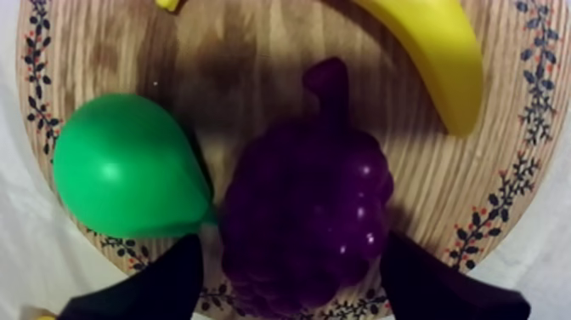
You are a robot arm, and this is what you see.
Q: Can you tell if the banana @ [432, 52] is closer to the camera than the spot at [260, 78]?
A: Yes
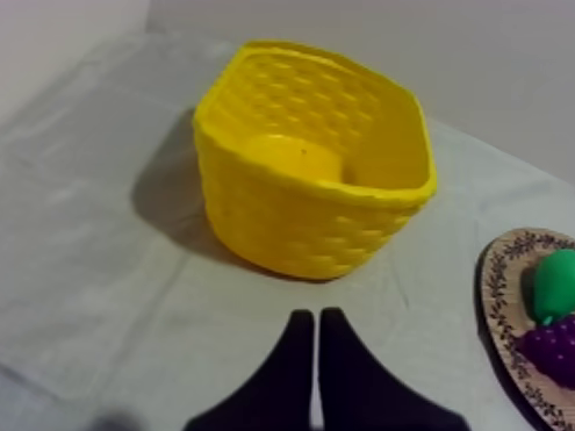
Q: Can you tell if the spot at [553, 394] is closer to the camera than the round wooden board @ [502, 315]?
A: Yes
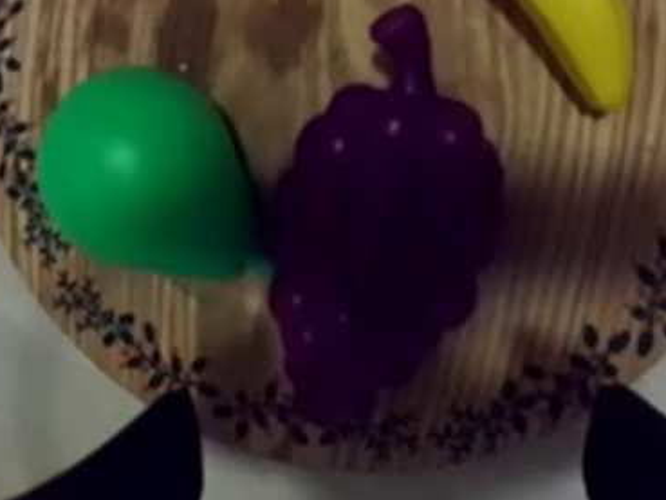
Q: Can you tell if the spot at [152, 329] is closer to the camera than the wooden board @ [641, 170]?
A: No
